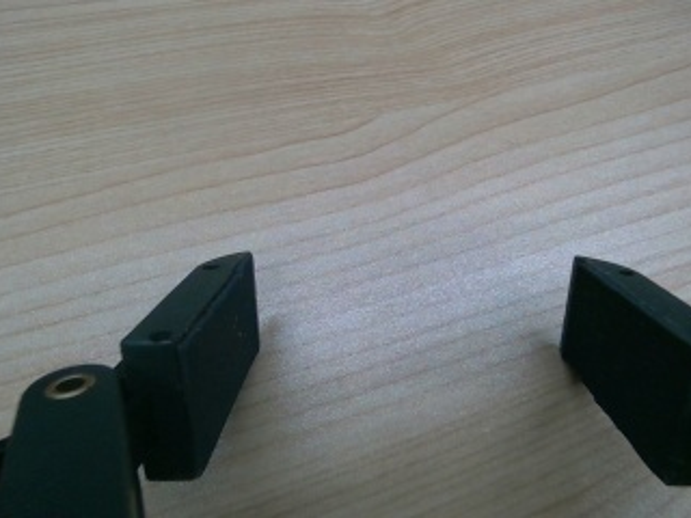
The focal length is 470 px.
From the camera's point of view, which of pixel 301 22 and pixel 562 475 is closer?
pixel 562 475

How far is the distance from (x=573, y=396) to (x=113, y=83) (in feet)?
0.533

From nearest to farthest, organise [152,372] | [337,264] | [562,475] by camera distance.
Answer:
[152,372] → [562,475] → [337,264]

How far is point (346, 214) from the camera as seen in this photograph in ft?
0.422

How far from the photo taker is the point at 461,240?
12.4 centimetres

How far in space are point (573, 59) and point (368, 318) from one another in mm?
117

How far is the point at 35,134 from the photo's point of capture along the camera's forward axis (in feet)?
0.474

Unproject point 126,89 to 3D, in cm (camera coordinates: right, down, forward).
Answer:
(-7.0, -5.4, 15.3)

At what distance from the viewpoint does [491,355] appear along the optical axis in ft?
0.359

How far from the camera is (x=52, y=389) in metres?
0.064

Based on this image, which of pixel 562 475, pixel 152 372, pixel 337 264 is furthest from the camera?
pixel 337 264

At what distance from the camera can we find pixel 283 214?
0.424 feet

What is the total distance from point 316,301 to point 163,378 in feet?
0.181

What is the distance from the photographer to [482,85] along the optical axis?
0.495ft

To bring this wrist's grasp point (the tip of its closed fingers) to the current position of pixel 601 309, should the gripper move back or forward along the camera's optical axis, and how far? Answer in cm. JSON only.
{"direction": "back", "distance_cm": 3.2}

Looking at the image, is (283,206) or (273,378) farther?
(283,206)

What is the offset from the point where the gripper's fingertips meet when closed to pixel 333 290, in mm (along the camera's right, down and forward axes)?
(-18, 0, 5)

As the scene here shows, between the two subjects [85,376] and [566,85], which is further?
[566,85]

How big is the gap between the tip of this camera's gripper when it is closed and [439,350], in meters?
0.016

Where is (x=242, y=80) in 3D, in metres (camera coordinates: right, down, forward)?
(-0.033, -0.058, 0.154)

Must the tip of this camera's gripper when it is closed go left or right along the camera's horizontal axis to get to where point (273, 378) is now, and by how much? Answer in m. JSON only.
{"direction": "left", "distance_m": 0.031}

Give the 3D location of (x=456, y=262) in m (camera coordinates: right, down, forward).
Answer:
(0.029, 0.001, 0.121)

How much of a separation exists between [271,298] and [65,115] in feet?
0.301

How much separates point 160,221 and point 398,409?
3.13 inches

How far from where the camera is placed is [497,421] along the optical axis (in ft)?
0.335

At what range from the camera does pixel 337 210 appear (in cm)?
12.9
